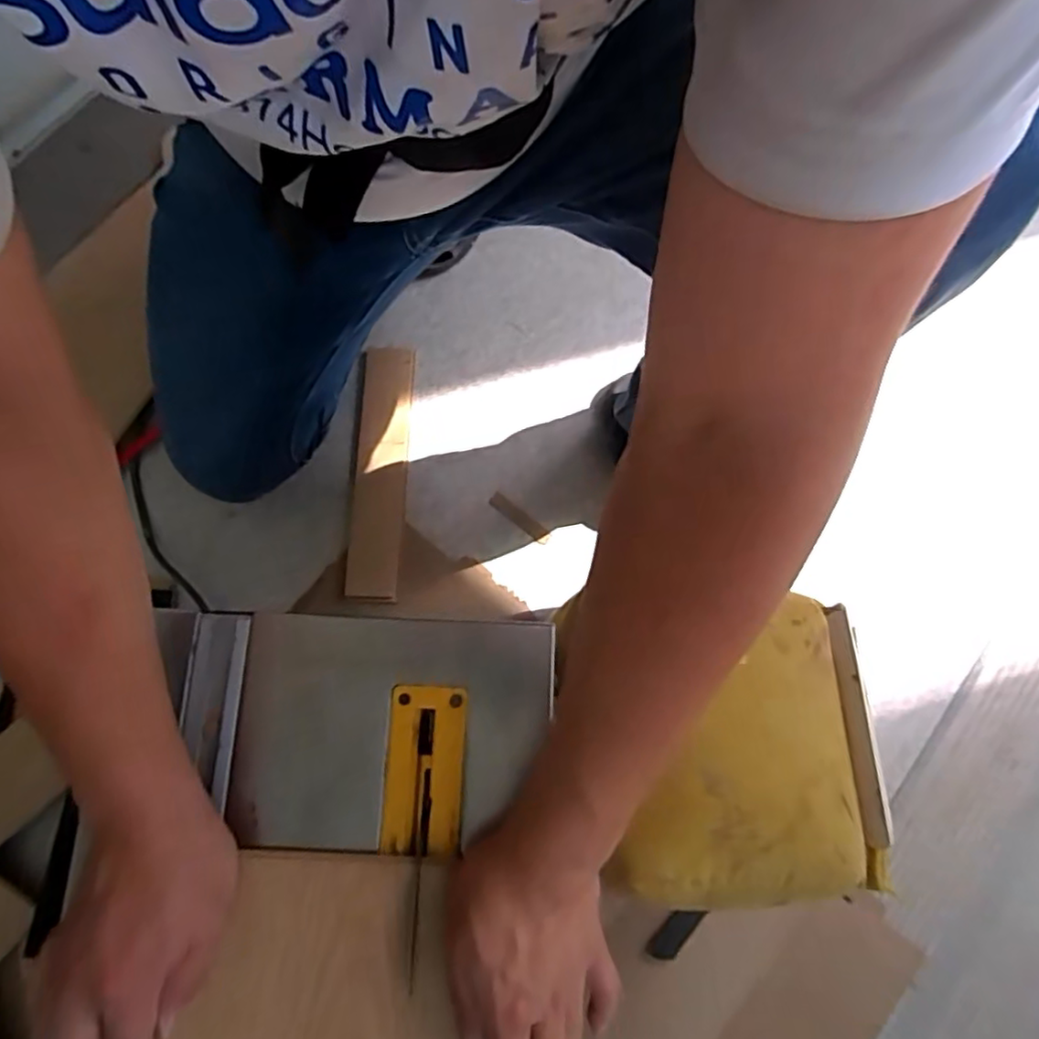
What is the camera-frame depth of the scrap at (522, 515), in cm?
72.8
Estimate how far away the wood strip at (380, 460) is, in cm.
74.0
